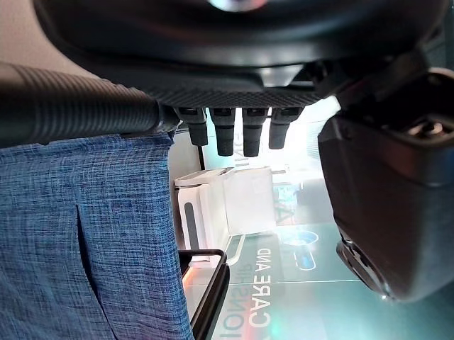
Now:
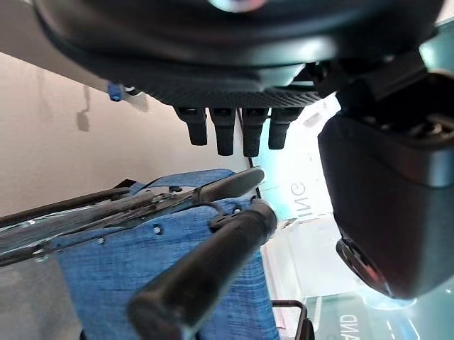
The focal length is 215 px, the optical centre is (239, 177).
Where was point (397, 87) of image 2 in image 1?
on the gripper
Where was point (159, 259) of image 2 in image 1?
[33, 176]
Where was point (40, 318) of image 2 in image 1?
out of view
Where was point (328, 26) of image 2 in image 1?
on the gripper
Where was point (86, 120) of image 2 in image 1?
out of view
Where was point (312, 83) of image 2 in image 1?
on the gripper
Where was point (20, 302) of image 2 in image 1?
out of view
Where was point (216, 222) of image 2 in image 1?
hidden
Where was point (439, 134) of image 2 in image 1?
on the gripper
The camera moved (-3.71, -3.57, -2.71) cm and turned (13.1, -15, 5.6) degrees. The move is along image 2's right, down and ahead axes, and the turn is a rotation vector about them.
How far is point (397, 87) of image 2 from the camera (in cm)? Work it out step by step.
Match in image 1: it moves with the camera, so can't triangulate
Depth ≈ 5.5 cm
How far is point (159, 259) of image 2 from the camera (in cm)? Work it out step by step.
Match in image 1: (33, 176)
Lens distortion: small
With the camera's turn undone = (33, 176) rotated by (-13.1, 15, -5.6) degrees = (119, 237)
Parallax in x = 119 - 159 = -40 px
Pixels from centre = 119 - 239 = -120 px
Depth = (focal length * move right - pixels from centre * move ahead) / parallax = (215 * (-3.71) - (-120) * (-2.71)) / (-40) = (-797.65 - 325.2) / (-40) = -1122.85 / (-40) = 28.1 cm
